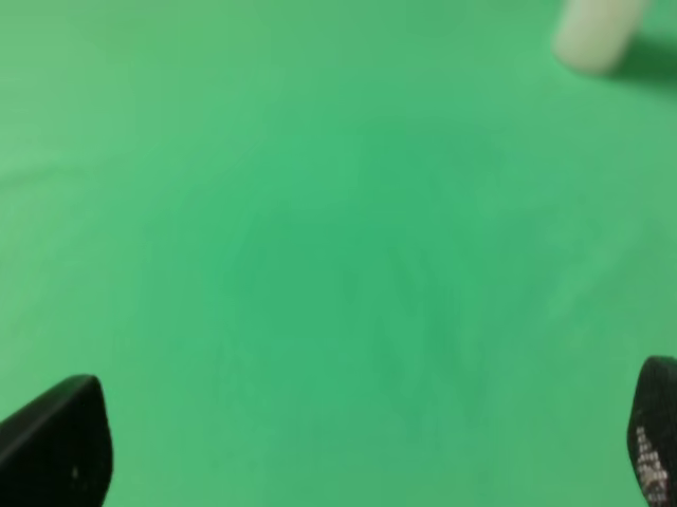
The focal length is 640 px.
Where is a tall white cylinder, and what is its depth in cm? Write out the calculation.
Pixel: (596, 32)
Opposite edges: (555, 36), (632, 36)
Span in the image = 632 - 555 = 77 px
True span ≈ 5.5 cm
Distance from the camera = focal length · true span / span in the image = 640 · 5.5 / 77 = 45.7 cm
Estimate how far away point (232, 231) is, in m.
0.394
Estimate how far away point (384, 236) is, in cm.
39.7
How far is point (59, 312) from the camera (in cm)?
36.4
